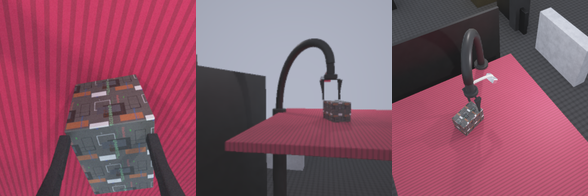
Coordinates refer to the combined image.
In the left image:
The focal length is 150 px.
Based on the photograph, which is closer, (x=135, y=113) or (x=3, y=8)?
(x=135, y=113)

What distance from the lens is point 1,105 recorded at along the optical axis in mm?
246

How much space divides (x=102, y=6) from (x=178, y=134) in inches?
10.00

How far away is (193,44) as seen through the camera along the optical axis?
0.189m

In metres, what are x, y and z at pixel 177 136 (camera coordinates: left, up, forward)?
(-0.154, -0.075, 0.290)

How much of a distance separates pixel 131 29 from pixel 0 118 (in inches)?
9.63

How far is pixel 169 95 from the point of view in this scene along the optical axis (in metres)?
0.234

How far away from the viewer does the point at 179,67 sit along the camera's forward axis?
0.207 metres

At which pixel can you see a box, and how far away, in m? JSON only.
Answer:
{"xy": [112, 134], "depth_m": 0.151}

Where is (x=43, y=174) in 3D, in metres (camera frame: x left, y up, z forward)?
(0.125, -0.178, 0.364)

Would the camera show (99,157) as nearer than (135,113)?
No

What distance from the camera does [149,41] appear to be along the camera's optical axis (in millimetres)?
188

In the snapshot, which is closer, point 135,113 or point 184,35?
point 135,113

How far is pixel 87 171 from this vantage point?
190 millimetres

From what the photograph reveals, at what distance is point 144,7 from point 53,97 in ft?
0.556

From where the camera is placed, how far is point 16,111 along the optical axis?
9.98 inches

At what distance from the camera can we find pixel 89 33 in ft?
0.600

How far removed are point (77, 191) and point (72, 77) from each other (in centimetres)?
34.0
